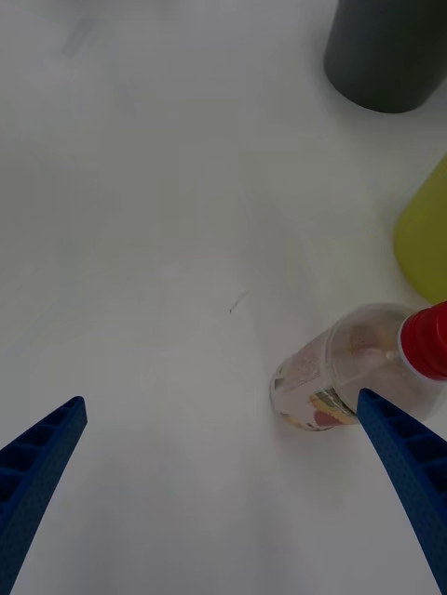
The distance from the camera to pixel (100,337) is 31 centimeters.
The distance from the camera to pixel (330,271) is 37 centimeters.
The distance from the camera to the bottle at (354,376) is 18 centimeters.
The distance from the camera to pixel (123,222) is 36 centimeters.
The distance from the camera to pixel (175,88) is 44 centimeters.
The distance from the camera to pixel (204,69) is 46 centimeters.
